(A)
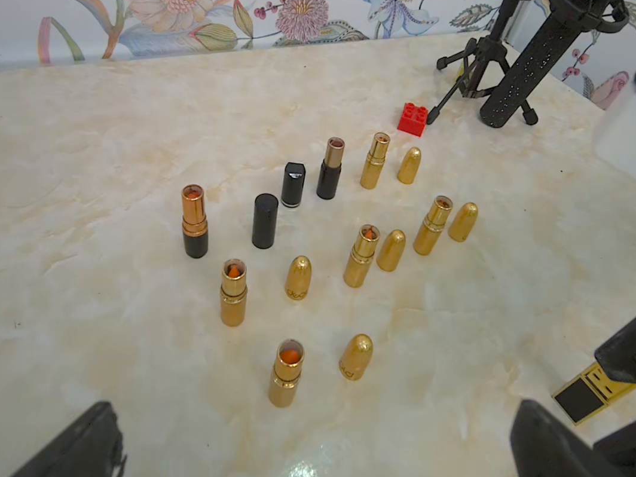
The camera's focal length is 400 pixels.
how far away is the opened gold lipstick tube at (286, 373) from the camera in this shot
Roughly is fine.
about 25 cm

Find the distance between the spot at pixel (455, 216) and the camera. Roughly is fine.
about 40 cm

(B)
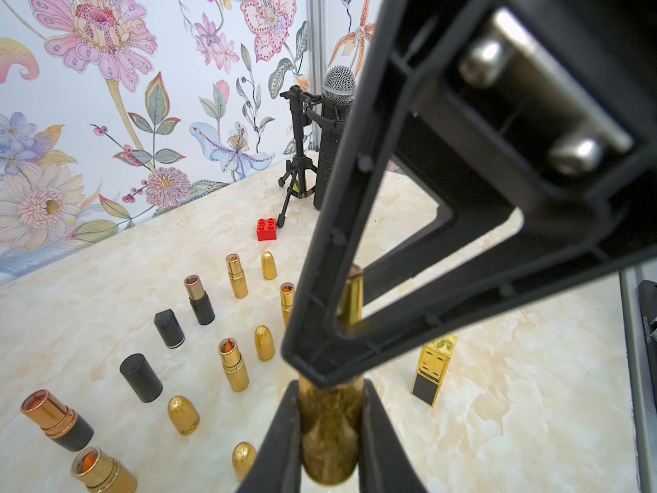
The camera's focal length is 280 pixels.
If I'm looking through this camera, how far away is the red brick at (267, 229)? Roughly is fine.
about 48 cm

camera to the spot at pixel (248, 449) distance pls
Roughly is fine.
about 21 cm

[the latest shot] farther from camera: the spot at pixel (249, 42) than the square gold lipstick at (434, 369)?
yep

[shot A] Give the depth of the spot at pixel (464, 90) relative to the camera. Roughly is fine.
about 56 cm

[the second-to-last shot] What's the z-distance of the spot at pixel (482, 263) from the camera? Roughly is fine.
about 39 cm

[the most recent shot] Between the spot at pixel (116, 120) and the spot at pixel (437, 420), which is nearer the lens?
the spot at pixel (437, 420)

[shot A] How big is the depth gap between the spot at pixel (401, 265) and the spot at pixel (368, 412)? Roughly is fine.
about 8 cm

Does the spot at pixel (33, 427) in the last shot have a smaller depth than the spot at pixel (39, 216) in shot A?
yep

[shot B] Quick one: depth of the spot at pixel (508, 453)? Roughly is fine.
about 24 cm

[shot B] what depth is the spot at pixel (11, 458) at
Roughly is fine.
about 24 cm

